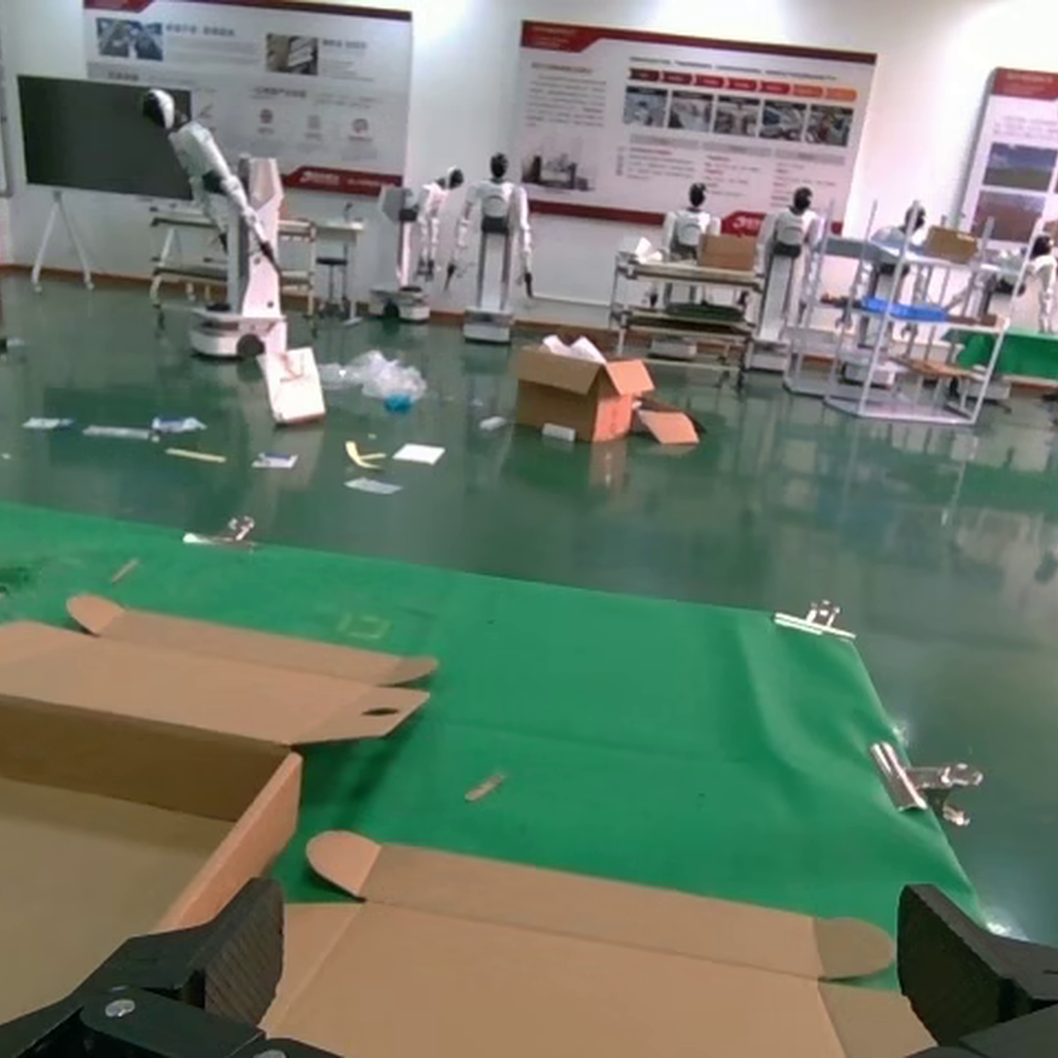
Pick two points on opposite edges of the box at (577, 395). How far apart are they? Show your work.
Physical size ≈ 58.9 cm
Edges: (518, 388), (632, 403)
Size in pixels = √((632 − 518)² + (403 − 388)²) = 115 px
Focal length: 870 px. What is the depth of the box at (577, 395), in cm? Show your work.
Depth = focal length × physical size ÷ size in pixels = 870 × 58.9 ÷ 115 = 445.6 cm
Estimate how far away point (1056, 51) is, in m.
5.994
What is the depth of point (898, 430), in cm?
554.2
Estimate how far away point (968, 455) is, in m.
5.135
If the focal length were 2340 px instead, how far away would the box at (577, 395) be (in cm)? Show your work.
Depth = focal length × physical size ÷ size in pixels = 2340 × 58.9 ÷ 115 = 1198.5 cm
